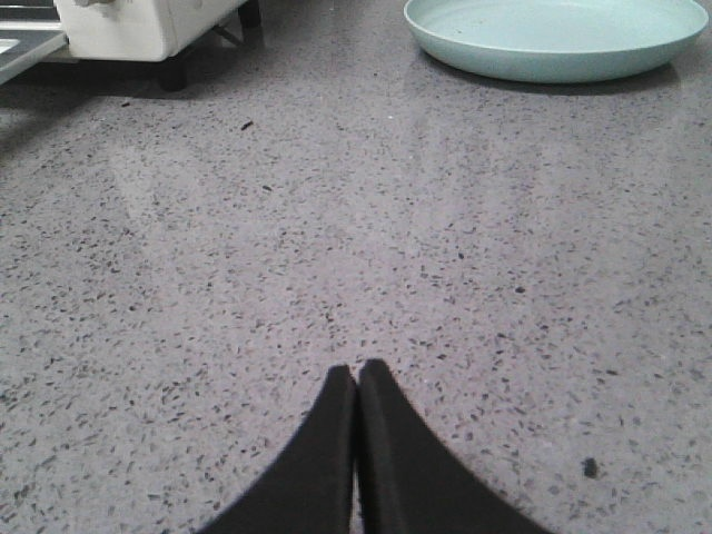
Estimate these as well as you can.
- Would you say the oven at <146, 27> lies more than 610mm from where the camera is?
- no
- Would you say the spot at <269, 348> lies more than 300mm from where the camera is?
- no
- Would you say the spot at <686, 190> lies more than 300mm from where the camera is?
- no
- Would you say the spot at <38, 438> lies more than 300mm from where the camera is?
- no
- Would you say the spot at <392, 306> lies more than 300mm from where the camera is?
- no
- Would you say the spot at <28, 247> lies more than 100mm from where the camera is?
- yes
